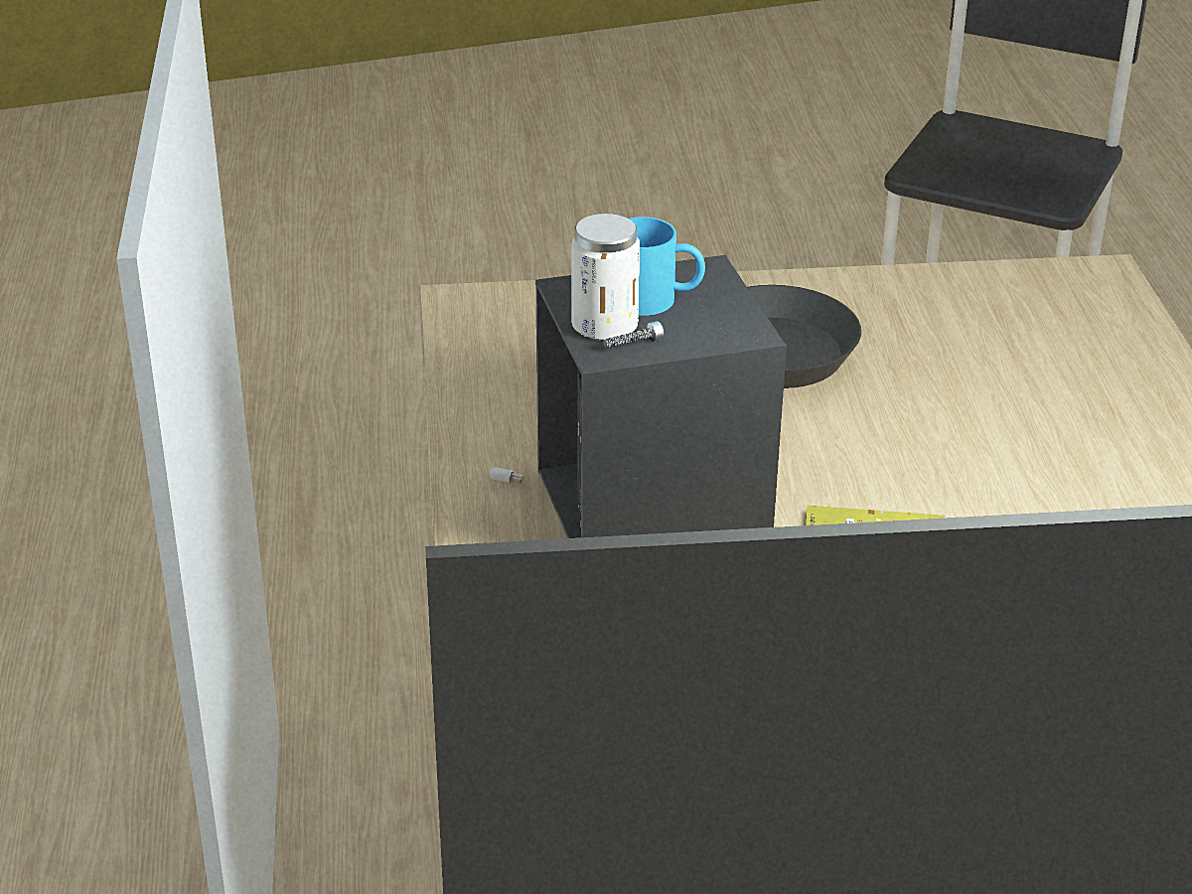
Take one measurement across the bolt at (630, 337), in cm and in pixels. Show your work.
Physical span ≈ 7.4 cm
Endpoints: (604, 344), (663, 329)
Apparent span = √((663 - 604)² + (344 - 329)²) = 61 px
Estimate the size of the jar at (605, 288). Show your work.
Physical span ≈ 14.7 cm
Endpoints: (605, 214), (605, 338)
Apparent span = 338 - 214 = 124 px
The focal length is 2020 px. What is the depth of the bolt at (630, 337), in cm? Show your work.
Distance from the camera = focal length · physical span / apparent span = 2020 · 7.4 / 61 = 245.0 cm
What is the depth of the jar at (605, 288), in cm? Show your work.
Distance from the camera = focal length · physical span / apparent span = 2020 · 14.7 / 124 = 239.5 cm
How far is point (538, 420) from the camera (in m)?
2.65
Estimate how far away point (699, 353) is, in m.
2.39
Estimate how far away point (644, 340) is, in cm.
241.7
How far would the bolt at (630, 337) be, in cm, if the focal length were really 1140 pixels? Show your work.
Distance from the camera = focal length · physical span / apparent span = 1140 · 7.4 / 61 = 138.3 cm
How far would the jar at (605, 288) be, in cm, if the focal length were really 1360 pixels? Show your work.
Distance from the camera = focal length · physical span / apparent span = 1360 · 14.7 / 124 = 161.2 cm
